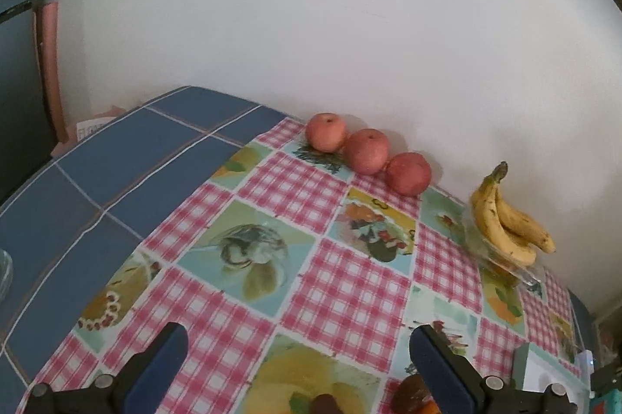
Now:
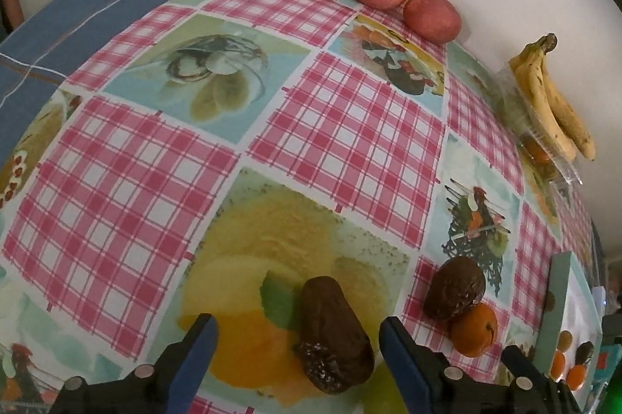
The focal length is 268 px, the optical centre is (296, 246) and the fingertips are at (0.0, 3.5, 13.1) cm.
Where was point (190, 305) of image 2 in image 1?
[249, 409]
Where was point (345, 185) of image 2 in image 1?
[338, 340]
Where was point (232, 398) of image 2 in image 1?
out of view
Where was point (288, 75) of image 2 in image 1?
[302, 263]
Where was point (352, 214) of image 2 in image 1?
[342, 357]
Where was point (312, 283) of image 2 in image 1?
[318, 398]
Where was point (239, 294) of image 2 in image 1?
[277, 404]
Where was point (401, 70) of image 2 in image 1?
[379, 241]
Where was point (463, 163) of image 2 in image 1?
[424, 306]
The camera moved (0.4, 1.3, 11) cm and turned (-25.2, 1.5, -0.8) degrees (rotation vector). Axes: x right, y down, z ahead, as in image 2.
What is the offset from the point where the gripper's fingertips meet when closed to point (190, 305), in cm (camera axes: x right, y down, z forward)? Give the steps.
Match in image 1: (249, 409)
Lens distortion: significant, but it mostly cancels in the depth
Without the rotation = (249, 409) rotated by (25.2, -1.5, 0.8) degrees = (248, 274)
Parallax in x = 248 - 190 = 58 px
Pixels from centre = 248 - 296 = -48 px
Depth = (focal length × move right - pixels from centre × move ahead) / parallax = (268 × 0.4 - (-48) × 11) / 58 = (107.2 - (-528)) / 58 = 635.2 / 58 = 11.0 cm
Right of the camera ≈ -4.7 cm
Down from the camera ≈ 2.6 cm
From the fingertips = (right, down, depth) - fingertips = (-4.7, 2.6, 11.0) - (0.0, 3.5, 13.1) = (-4.7, -0.9, -2.1) cm
Between the fingers? maybe
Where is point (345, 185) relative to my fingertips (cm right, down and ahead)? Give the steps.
Match in image 1: (338, 340)
Lens distortion: too large to triangulate
Depth ≈ 15.1 cm
Right of the camera ≈ 2.9 cm
Down from the camera ≈ -3.5 cm
From the fingertips = (right, down, depth) - fingertips = (2.9, -3.5, 15.1) - (0.0, 3.5, 13.1) = (2.9, -7.0, 2.0) cm
Between the fingers? no
